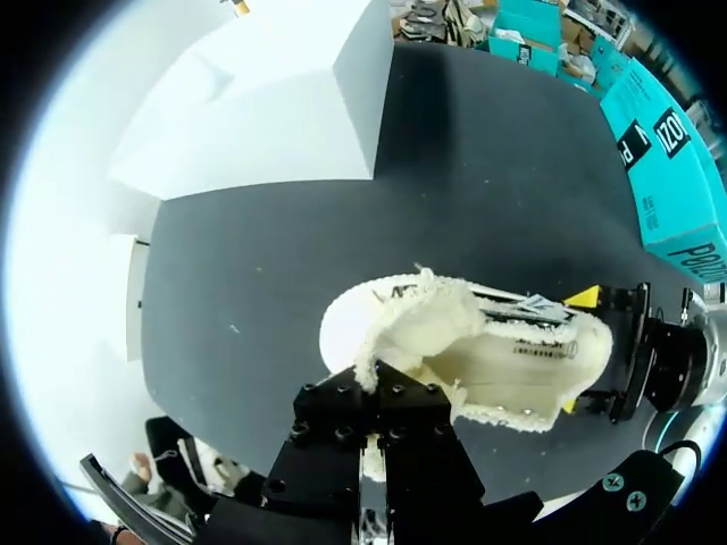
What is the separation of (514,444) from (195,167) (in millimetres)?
460

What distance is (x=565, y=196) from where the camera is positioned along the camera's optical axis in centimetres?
19.2

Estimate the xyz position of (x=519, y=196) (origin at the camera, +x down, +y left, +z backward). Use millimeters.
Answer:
(-84, -153, -202)

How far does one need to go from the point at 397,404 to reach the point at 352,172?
0.669 feet

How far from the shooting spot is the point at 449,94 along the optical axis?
0.740 feet

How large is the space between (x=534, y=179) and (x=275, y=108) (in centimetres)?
25.4

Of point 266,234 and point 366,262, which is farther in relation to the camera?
point 266,234

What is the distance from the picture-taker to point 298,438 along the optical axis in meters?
0.064

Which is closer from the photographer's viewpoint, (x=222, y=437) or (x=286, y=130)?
(x=286, y=130)

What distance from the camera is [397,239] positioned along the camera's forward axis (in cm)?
21.9

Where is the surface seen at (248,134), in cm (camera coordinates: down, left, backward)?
(-11.5, 9.7, -14.8)

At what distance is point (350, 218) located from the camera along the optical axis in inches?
9.01

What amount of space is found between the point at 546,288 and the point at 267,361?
0.297 m

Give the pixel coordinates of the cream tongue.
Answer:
(426, 329)

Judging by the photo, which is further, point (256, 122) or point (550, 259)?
point (550, 259)

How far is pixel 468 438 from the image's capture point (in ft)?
0.616

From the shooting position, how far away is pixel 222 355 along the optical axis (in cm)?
24.2

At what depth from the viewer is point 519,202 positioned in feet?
0.662
